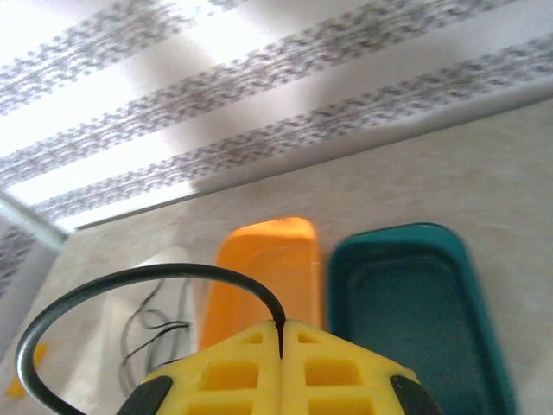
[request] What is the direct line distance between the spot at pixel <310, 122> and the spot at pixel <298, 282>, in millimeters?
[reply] 286mm
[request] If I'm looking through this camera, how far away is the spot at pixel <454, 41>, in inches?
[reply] 19.3in
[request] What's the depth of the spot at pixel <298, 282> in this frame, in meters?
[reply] 0.509m
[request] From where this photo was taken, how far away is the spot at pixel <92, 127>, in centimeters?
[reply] 64.4cm
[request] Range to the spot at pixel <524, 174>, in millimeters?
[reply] 473mm
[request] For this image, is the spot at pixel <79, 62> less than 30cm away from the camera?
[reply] No
